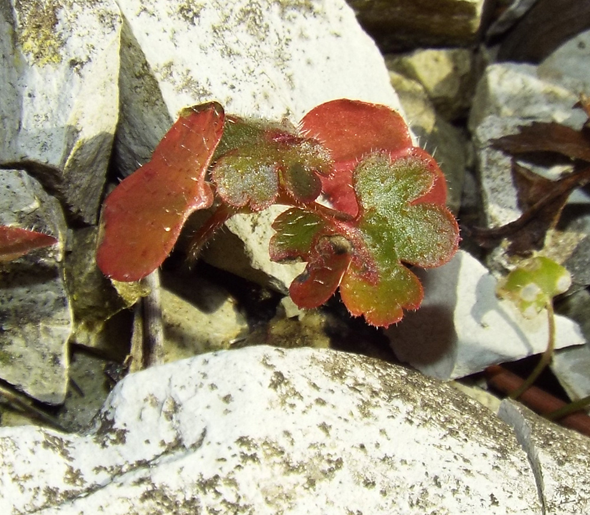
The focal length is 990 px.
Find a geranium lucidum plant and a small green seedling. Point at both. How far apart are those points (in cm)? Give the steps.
Geranium lucidum plant: at (294, 179), depth ≈ 7.0 cm
Small green seedling: at (536, 299), depth ≈ 8.2 cm
Difference in the image plane ≈ 2.2 cm
Depth difference = 8.2 - 7.0 = 1.2 cm
Straight-line distance = √(difference in the image plane² + depth difference²) = √(2.2² + 1.2²) = 2.5 cm
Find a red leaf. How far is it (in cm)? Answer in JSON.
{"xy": [160, 196], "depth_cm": 6.8}
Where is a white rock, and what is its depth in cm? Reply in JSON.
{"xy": [469, 324], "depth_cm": 8.3}
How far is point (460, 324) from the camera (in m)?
0.083
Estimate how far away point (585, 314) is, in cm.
8.9
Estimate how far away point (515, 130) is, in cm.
9.2
